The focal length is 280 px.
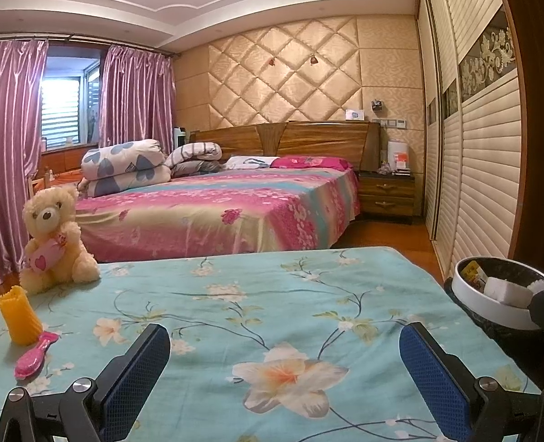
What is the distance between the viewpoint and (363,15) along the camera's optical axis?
7.192 ft

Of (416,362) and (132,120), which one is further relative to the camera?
(132,120)

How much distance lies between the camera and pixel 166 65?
9.323 ft

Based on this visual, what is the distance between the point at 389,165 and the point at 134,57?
2.808 m

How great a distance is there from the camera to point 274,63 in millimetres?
2613

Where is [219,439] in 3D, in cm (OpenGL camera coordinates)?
(-4.5, -17.5, -17.9)

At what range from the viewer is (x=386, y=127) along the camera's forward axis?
231.1 cm

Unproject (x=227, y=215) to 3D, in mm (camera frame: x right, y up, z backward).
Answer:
(-143, 20, -922)

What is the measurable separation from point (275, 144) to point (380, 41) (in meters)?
1.468

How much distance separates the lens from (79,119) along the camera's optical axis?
246.7cm

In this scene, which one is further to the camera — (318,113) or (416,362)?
(318,113)

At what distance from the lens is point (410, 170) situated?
7.464 ft

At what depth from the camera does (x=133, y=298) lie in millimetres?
414

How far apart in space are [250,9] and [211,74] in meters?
0.904

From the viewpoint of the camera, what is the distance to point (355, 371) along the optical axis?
0.245m

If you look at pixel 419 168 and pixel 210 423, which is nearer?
pixel 210 423

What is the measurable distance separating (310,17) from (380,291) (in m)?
3.025

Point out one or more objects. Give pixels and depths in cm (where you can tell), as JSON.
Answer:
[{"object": "pink brush", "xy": [37, 354]}, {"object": "teddy bear", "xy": [54, 241], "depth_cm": 44.7}, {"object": "yellow ridged cup", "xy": [20, 316]}, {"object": "flowered sheet", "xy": [235, 320], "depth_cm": 35.2}]
